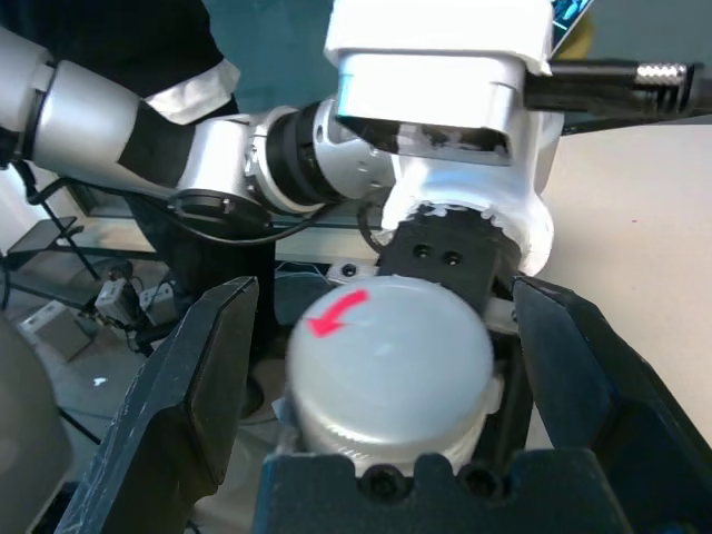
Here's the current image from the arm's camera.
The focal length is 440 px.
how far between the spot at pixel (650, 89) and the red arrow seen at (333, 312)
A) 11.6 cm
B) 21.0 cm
A
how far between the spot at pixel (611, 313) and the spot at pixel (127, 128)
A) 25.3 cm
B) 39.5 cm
B
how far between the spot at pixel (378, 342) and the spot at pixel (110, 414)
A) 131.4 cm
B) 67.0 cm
A
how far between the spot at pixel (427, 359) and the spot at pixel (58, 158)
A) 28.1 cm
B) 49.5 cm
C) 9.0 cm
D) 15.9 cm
A
